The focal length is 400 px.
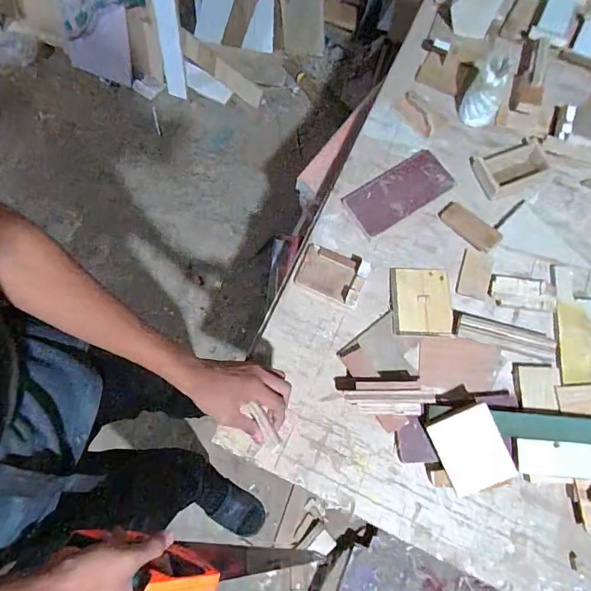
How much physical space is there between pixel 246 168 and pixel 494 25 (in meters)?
1.033

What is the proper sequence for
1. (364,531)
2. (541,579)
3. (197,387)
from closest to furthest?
(197,387)
(541,579)
(364,531)

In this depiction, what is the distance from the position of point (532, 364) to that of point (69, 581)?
0.683 m

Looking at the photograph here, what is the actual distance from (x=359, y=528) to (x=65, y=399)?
1.043 meters

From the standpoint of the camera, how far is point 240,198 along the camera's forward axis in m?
1.615

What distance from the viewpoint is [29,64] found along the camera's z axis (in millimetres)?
1953

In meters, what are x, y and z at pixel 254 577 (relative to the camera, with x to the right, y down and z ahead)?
(-0.124, 0.849, 1.199)

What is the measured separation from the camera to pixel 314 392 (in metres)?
0.666

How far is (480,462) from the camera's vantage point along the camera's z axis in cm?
59.3

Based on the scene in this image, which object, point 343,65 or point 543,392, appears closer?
point 543,392

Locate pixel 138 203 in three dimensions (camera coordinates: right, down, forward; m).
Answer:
(-0.640, -0.377, 1.626)

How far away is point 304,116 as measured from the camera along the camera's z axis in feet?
5.467

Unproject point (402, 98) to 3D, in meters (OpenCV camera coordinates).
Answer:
(0.219, -0.403, 0.814)

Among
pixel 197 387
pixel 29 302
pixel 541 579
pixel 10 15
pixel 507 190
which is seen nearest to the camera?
pixel 29 302

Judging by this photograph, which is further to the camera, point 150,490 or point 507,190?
point 150,490

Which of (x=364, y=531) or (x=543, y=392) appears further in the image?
(x=364, y=531)

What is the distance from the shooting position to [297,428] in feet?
2.125

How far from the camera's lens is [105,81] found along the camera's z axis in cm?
184.5

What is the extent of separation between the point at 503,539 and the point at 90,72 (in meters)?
2.289

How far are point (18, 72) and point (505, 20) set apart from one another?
2.215 m

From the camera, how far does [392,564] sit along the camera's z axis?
1113 millimetres

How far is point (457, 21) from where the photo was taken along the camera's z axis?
790 millimetres

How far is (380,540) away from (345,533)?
0.407 feet
